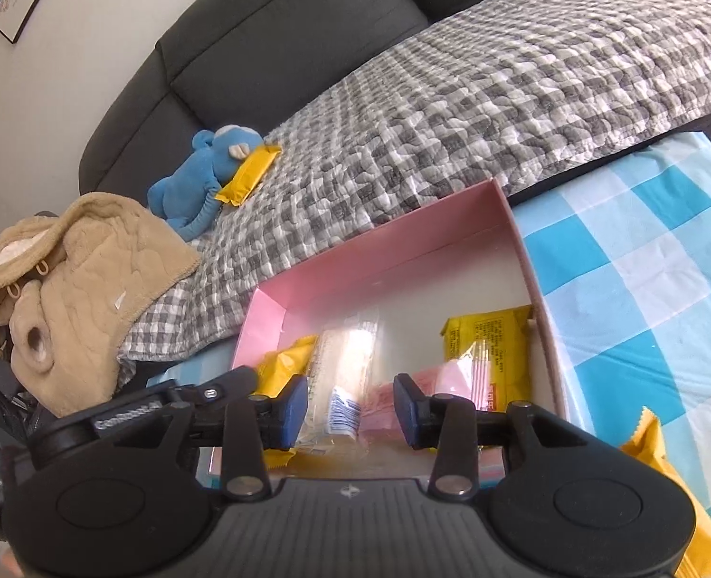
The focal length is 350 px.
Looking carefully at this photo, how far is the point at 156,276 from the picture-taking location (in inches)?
20.77

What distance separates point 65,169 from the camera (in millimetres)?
964

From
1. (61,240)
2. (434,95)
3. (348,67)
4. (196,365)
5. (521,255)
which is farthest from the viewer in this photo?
(61,240)

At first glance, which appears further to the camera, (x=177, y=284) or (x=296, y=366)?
(x=177, y=284)

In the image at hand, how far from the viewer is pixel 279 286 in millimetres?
347

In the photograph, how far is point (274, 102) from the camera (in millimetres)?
680

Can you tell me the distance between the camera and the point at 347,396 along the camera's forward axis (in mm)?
226

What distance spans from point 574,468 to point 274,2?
0.875 meters

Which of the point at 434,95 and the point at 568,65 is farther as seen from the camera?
the point at 434,95

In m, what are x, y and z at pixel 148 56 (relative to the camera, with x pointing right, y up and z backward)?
(-0.599, 0.689, -0.737)

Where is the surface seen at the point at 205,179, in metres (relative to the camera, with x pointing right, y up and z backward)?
(-0.281, 0.209, -0.605)

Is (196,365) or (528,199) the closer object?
(528,199)

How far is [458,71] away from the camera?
314 millimetres

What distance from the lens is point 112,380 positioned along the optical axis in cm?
51.3

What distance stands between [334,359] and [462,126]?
0.222 m

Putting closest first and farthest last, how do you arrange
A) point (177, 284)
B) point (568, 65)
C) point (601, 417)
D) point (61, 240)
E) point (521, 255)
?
point (601, 417) < point (521, 255) < point (568, 65) < point (177, 284) < point (61, 240)

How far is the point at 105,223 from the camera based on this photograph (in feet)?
2.360

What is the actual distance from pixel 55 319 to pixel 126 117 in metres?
0.599

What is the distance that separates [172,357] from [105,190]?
788 mm

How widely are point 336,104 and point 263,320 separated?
41.8 cm

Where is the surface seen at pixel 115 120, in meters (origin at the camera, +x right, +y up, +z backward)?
(-0.716, 0.515, -0.791)

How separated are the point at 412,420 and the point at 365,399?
13.4cm

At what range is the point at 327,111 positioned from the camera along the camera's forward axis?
560mm
